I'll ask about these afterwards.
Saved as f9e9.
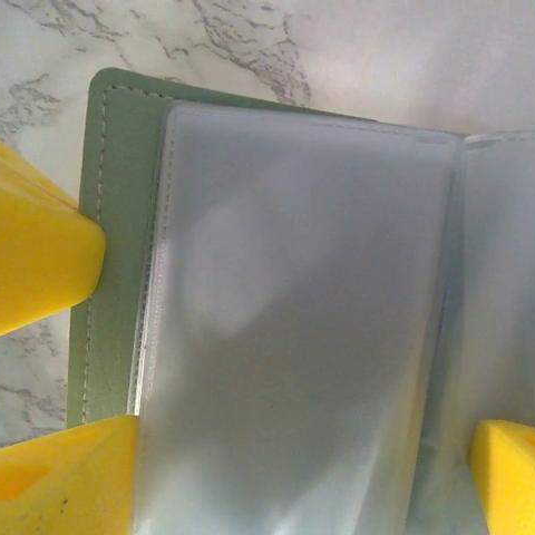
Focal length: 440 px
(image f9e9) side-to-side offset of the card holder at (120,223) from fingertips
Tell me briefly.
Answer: Probably 3.9cm to the left.
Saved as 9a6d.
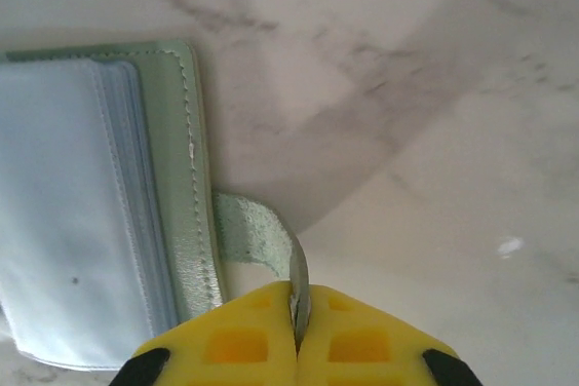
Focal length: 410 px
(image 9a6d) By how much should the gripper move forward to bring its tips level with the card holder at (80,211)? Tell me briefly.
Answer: About 2.3cm along the axis.
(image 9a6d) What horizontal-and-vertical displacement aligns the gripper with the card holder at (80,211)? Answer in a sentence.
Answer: Shift it 6.0cm to the left and 1.1cm up.
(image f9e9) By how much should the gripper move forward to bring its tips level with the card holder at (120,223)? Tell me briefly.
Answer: About 1.4cm, forward only.
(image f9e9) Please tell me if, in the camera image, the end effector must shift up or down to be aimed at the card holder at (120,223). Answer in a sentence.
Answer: Move the hand up.
